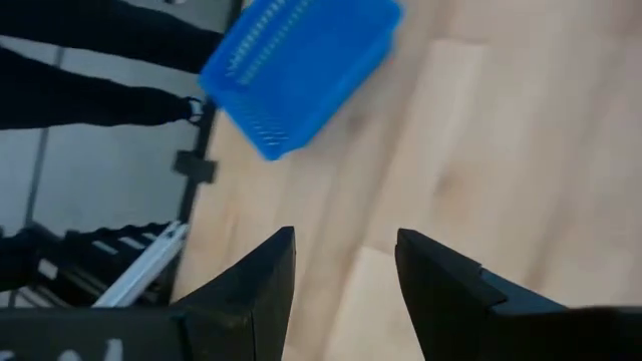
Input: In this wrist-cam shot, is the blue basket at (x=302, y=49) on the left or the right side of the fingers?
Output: left
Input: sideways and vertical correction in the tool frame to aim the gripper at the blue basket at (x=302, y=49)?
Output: 1.1 in to the left / 2.7 in up
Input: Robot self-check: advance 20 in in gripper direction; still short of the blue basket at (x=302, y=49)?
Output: Nope
